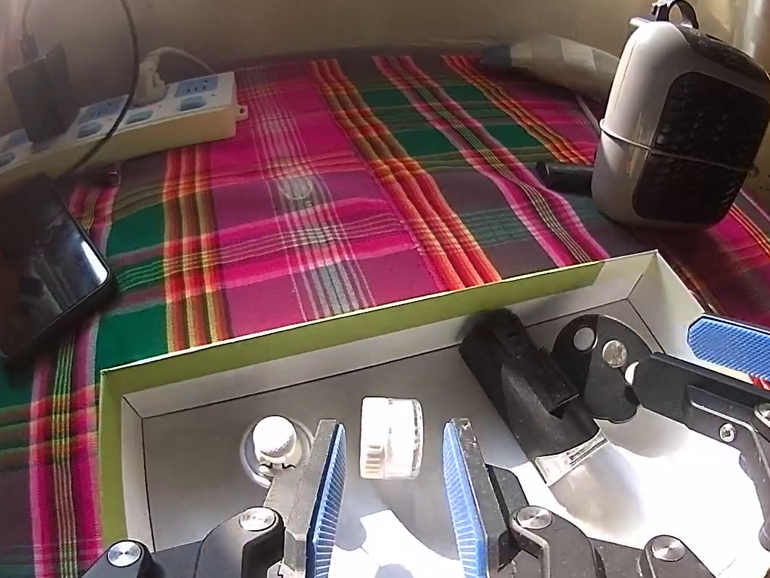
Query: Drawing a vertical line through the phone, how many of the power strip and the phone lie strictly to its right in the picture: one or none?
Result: one
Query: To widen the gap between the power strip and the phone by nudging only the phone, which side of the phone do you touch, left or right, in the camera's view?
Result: right
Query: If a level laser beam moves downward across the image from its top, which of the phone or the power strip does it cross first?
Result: the power strip
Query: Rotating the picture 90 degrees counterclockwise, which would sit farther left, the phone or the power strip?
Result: the power strip
